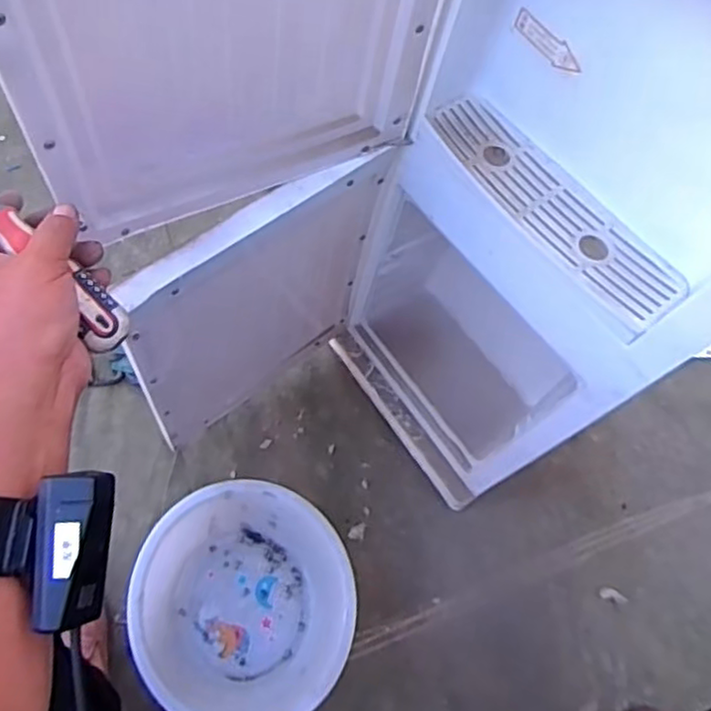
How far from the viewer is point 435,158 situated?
0.571 metres

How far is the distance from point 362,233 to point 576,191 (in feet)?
0.857

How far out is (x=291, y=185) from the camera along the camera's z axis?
0.558 meters

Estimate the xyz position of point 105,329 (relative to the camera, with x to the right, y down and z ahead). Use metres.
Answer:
(-0.159, -0.018, 0.407)

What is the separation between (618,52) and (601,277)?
161 mm

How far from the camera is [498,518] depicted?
0.953 metres

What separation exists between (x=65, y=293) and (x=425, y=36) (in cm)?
31.8

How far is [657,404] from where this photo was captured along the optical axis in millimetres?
1043

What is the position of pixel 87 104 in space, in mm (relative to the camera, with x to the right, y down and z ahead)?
(-176, -164, 393)

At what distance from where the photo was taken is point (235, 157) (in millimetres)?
520

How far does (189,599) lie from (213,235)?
0.517 meters

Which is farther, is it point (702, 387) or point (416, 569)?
point (702, 387)

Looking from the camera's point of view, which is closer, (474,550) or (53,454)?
(53,454)

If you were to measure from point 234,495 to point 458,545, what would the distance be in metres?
0.298

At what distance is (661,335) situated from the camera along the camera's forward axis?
1.636 ft

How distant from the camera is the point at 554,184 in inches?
21.15

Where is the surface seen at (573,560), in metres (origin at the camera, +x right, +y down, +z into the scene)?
(0.266, 0.244, 0.948)

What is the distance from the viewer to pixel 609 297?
508 mm

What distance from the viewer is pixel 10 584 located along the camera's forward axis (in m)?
0.333

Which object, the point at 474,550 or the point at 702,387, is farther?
the point at 702,387

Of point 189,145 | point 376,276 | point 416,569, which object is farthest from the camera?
point 416,569

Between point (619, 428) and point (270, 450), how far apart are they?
1.614ft

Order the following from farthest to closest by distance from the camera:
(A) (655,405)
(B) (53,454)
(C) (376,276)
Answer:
(A) (655,405), (C) (376,276), (B) (53,454)
